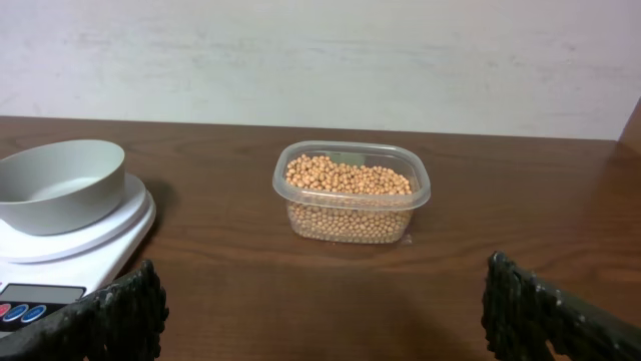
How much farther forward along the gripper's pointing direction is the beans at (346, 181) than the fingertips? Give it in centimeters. 25.3cm
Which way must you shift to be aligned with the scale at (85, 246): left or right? Left
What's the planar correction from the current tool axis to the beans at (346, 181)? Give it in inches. Right 1.2in, down 3.1in
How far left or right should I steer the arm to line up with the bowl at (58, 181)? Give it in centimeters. Left 28.3cm
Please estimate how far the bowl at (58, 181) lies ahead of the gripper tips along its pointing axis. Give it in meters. 0.244m
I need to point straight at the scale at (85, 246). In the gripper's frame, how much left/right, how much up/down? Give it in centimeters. Left 21.1cm, down 10.6cm
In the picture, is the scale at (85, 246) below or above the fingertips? Above
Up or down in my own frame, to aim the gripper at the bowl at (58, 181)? Down
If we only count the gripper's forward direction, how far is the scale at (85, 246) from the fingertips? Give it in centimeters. 16.7cm
